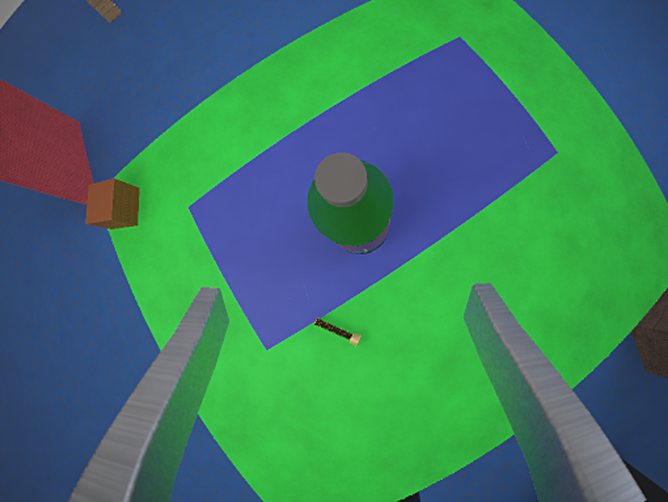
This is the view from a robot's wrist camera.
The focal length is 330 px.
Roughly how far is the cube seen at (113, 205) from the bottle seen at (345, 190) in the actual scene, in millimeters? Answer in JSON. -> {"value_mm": 357}
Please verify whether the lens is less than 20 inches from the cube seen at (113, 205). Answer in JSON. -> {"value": true}
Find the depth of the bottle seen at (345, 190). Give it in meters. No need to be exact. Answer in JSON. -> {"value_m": 0.19}
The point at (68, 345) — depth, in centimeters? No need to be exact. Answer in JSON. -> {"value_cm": 132}
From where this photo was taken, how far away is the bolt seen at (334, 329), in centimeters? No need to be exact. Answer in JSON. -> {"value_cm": 37}
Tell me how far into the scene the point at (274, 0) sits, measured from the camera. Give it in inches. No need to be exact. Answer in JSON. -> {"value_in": 51}
